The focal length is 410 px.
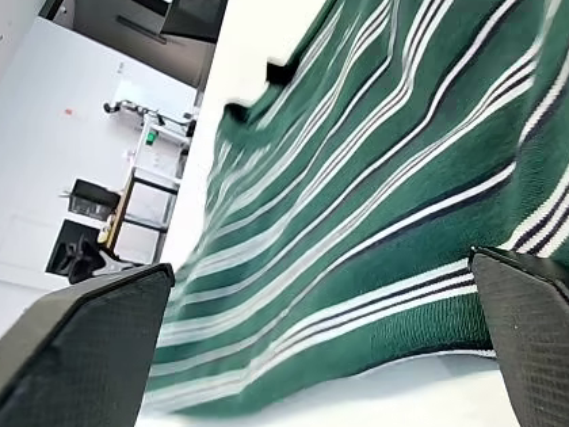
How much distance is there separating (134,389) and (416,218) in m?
0.094

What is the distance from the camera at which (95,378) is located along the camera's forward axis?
66 mm

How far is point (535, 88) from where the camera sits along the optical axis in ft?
0.328

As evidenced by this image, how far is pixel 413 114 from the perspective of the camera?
0.154m

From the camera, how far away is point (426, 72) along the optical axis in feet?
0.499

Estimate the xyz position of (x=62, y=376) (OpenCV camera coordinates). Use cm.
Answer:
(-3.2, 2.4, 6.0)

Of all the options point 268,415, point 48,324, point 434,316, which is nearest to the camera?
point 48,324

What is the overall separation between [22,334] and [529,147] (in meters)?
0.109

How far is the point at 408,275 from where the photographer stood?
0.126 m

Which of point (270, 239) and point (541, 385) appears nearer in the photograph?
point (541, 385)

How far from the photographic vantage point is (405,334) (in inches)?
4.72

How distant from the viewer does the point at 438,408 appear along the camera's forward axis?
109 mm

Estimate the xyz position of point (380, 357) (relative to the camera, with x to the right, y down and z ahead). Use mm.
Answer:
(30, 46, 125)

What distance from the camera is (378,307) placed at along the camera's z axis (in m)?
0.131

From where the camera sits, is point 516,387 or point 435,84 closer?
point 516,387

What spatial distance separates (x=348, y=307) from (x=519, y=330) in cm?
7.2

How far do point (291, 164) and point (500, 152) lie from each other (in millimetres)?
149

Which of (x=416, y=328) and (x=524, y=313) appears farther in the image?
(x=416, y=328)

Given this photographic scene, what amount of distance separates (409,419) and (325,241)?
8.2 cm

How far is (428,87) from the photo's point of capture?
149 mm

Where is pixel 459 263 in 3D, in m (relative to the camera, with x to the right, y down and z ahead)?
(0.050, 0.014, 0.113)

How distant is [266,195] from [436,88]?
14.3cm

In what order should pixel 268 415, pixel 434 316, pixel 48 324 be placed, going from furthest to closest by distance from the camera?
pixel 268 415, pixel 434 316, pixel 48 324
